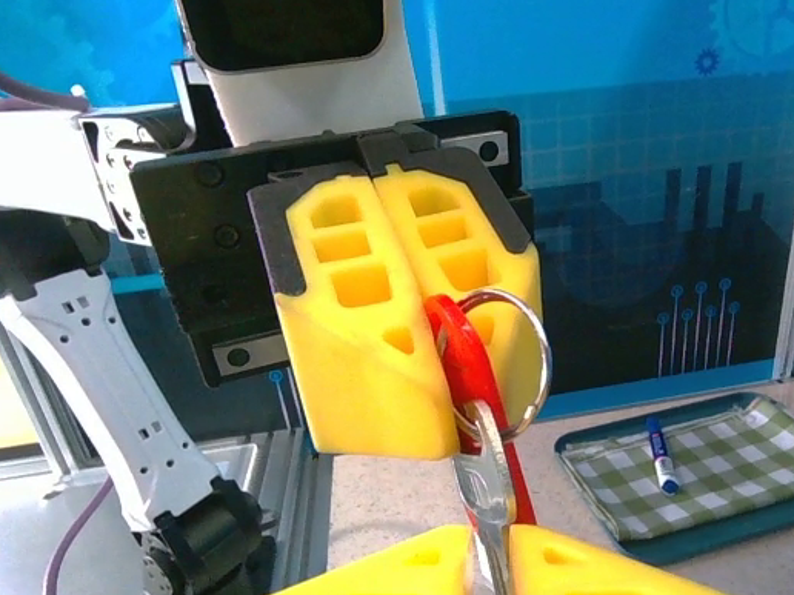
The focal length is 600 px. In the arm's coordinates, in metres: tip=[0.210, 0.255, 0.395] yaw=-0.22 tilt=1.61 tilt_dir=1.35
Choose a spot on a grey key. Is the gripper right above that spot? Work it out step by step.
Grey key: pixel (488, 495)
Spot straight below the gripper: (489, 555)
Offset right in the image: about 0.000 m
Offset up in the image: about 0.007 m
Image right, in the arm's axes = (cos(yaw), sin(yaw)) = (cos(-0.22), sin(-0.22)) = (0.976, -0.218)
Image up, in the arm's axes = (-sin(yaw), cos(yaw)) = (0.218, 0.976)
Move = offset right * image right + offset up * image up = 0.000 * (0.976, -0.218) + 0.007 * (0.218, 0.976) = (0.002, 0.007) m
Target = tip + move = (0.210, 0.255) + (0.002, 0.007) = (0.212, 0.262) m
Length of the move = sqrt(0.002^2 + 0.007^2) = 0.007 m
Lined up (within 0.02 m)? 0.007 < 0.02, so yes
